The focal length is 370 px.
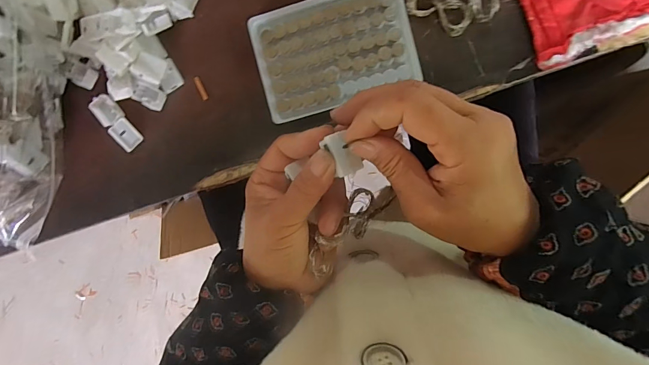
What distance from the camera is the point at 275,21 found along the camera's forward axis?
311mm

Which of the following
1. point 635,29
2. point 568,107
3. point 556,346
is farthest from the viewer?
point 568,107

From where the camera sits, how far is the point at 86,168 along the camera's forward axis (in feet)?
1.09

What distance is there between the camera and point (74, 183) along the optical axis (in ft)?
1.09

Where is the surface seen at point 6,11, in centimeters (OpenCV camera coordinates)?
(-24.4, -13.1, 25.8)

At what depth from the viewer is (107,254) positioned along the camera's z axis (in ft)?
3.65

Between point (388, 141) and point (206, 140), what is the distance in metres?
0.19

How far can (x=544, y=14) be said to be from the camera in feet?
0.98

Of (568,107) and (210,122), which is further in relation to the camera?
(568,107)

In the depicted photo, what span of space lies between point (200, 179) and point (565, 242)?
0.28 m

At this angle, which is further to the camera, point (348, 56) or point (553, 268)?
point (348, 56)

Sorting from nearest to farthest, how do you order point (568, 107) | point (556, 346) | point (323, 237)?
point (556, 346) → point (323, 237) → point (568, 107)

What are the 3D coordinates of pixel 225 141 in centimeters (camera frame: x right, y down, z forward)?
(-9.1, -3.8, 33.0)

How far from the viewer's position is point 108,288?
112.4cm

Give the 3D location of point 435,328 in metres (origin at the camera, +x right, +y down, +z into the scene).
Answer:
(0.061, 0.080, 0.214)

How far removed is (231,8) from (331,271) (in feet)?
0.78

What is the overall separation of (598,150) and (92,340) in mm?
1413

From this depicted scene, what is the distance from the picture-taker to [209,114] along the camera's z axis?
328mm

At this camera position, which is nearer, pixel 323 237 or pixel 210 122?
pixel 323 237

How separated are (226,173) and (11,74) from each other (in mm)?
184

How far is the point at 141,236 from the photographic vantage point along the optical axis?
1.10m

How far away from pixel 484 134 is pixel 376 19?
0.17 metres

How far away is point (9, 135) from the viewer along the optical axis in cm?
27.5
